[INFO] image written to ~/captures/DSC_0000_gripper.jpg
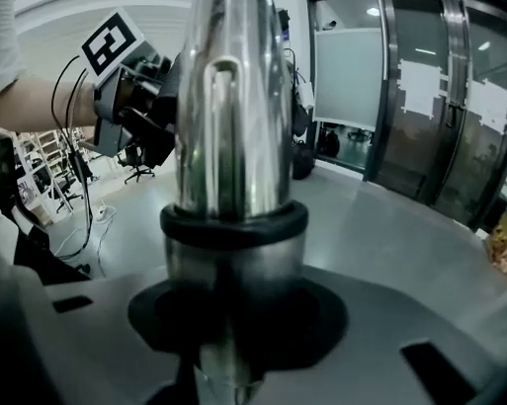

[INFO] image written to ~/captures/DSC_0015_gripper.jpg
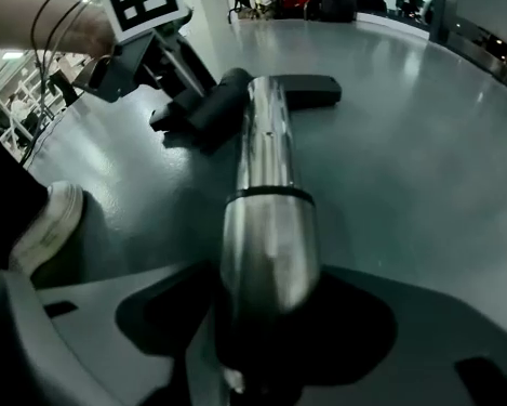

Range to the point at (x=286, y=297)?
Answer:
about 0.08 meters
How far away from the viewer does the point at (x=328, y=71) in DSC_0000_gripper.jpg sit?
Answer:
about 1.40 meters
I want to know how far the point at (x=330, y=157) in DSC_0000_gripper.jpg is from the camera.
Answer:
about 2.02 meters
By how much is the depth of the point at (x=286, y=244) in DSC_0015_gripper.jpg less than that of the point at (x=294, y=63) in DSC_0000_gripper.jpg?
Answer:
1.14 meters
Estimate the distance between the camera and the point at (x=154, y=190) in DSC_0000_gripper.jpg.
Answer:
about 1.69 meters
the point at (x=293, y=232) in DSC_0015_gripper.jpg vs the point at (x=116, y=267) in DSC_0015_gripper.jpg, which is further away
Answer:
the point at (x=116, y=267) in DSC_0015_gripper.jpg
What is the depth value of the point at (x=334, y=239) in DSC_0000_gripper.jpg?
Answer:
about 1.07 meters
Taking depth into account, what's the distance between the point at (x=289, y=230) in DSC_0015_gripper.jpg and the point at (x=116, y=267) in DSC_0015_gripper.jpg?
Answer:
about 0.18 meters
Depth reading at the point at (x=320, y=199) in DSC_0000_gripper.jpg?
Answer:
about 1.46 meters
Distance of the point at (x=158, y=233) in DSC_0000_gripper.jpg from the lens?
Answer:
about 1.08 meters
